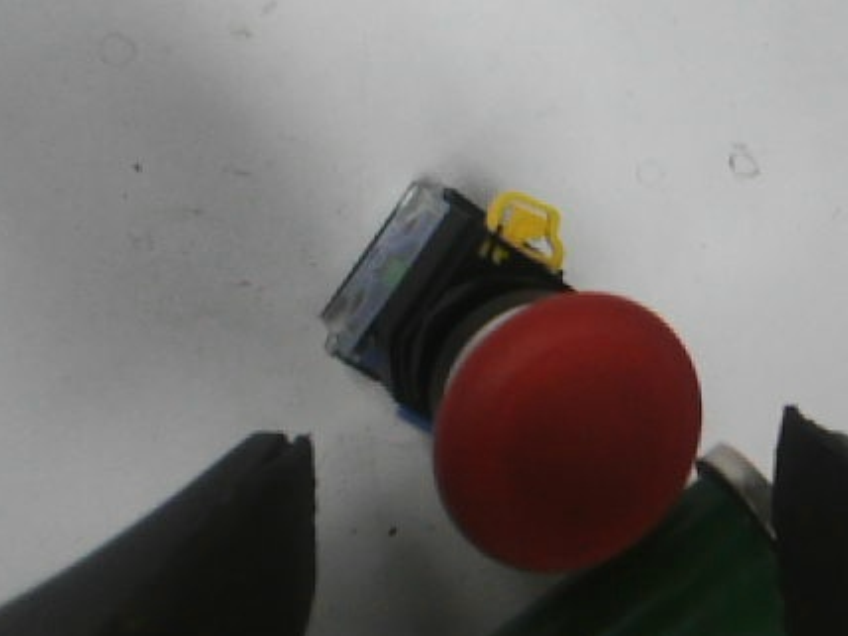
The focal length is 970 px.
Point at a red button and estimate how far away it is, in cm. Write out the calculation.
Location: (571, 413)
Opposite edges: (466, 533), (671, 329)
Size in pixels = sqrt((671 - 466)^2 + (533 - 329)^2) = 289 px
Actual size ≈ 3.9 cm
Depth = focal length * actual size / size in pixels = 970 * 3.9 / 289 = 13.1 cm
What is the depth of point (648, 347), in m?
0.131
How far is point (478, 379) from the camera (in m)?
0.123
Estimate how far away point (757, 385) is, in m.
0.235
